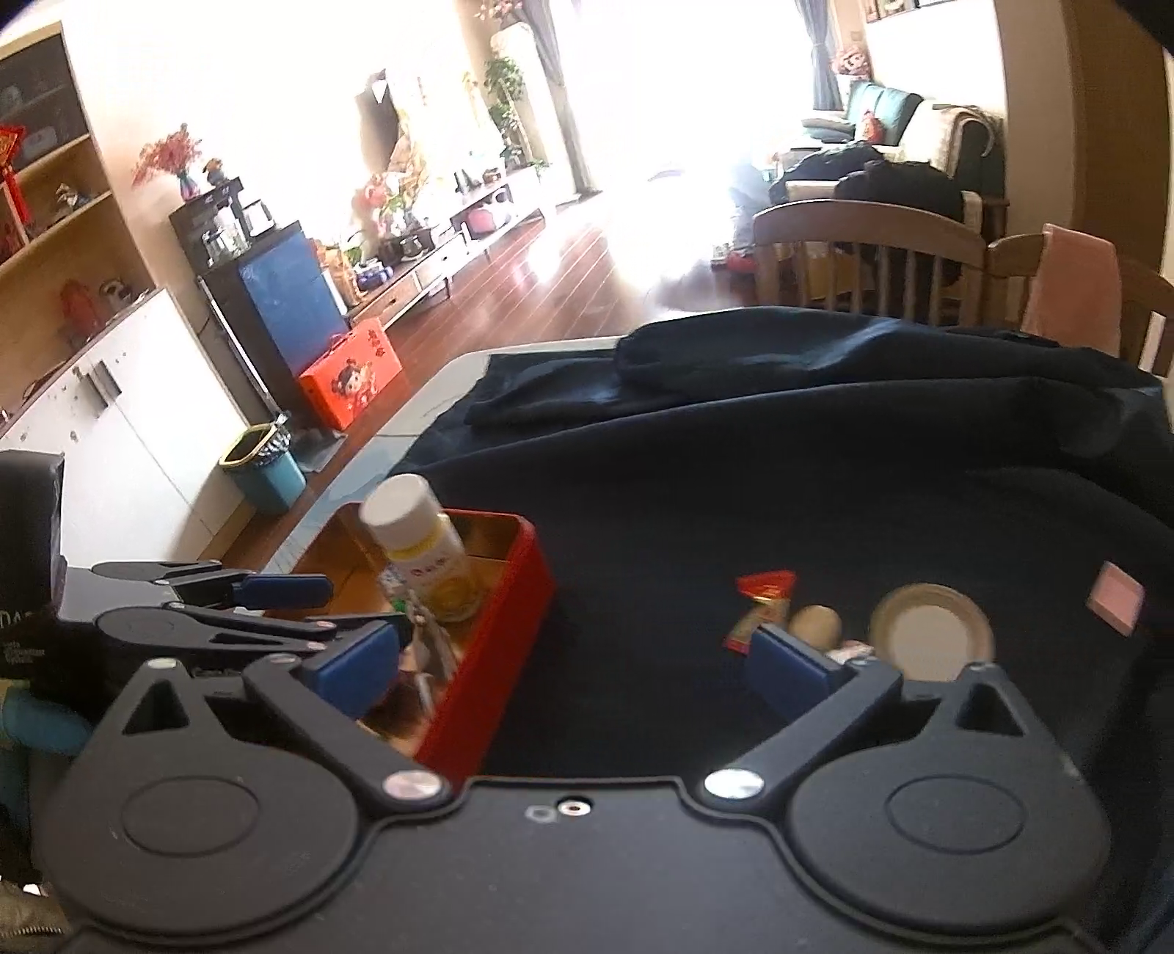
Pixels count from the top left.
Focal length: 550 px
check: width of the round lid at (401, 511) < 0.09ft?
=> no
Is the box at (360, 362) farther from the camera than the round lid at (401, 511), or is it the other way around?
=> the box
